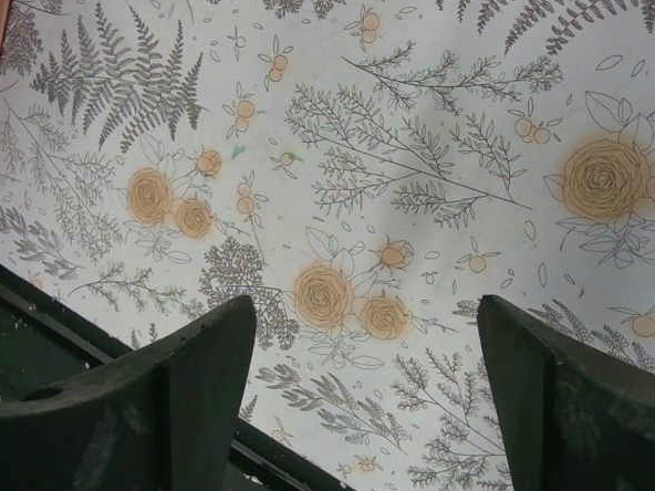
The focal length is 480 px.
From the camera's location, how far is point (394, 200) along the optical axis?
0.905 feet

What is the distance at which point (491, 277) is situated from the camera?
258 millimetres

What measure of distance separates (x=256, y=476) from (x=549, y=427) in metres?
0.293

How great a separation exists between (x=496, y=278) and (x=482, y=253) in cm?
1.5

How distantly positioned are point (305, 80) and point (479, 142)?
111mm

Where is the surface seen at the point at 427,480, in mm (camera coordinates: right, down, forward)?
(61, 143, 286)

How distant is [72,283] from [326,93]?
25.3 cm

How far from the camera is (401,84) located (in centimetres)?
26.7

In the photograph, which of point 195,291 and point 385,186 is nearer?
point 385,186

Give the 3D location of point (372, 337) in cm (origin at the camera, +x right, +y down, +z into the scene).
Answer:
(2.8, 5.6, 29.0)

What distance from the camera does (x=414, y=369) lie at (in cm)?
28.2

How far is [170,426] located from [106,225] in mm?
311

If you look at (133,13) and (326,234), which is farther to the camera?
(133,13)

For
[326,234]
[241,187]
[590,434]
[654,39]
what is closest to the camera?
[590,434]

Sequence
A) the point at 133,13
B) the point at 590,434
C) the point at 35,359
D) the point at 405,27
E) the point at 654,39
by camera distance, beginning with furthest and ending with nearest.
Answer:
the point at 35,359 > the point at 133,13 > the point at 405,27 > the point at 654,39 > the point at 590,434

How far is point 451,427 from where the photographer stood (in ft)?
0.905

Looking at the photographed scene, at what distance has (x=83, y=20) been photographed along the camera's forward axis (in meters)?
0.356

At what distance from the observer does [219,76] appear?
0.315 meters

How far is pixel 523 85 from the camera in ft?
0.791

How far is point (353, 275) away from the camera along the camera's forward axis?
11.47 inches

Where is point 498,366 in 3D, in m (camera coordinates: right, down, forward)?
(0.046, 0.033, 0.125)

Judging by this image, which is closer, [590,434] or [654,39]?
[590,434]
